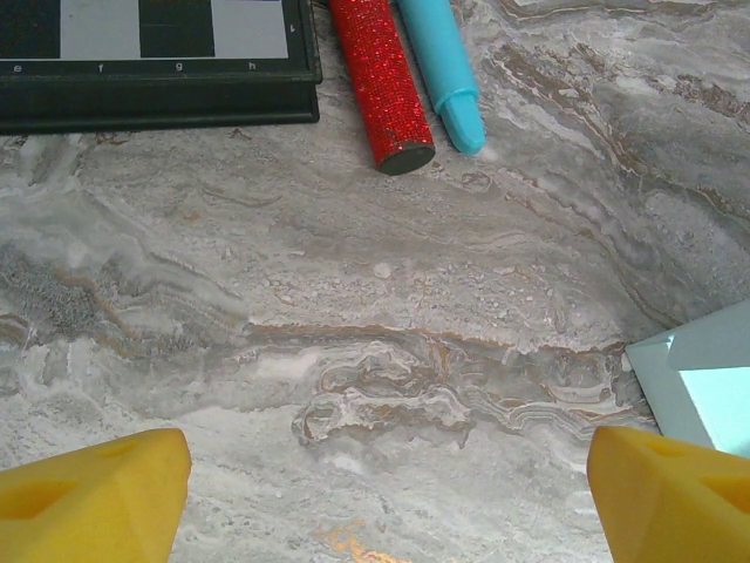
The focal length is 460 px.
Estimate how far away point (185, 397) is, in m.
0.253
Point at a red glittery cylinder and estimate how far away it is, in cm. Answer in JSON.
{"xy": [400, 135], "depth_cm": 27.6}
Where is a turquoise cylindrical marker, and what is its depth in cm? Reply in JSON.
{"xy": [430, 24], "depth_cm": 30.8}
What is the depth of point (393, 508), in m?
0.258
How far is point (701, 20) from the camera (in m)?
0.398
